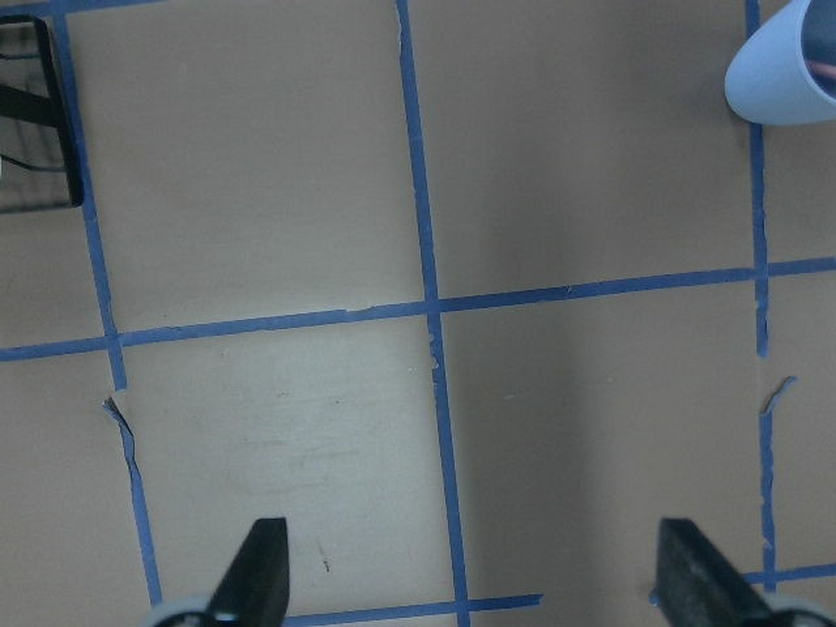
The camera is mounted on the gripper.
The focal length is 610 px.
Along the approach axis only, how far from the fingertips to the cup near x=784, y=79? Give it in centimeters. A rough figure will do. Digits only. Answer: 20
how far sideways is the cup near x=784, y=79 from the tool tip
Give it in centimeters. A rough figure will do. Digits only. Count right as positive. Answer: 19
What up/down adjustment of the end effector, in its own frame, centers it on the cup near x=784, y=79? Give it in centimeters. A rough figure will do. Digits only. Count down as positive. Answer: -17
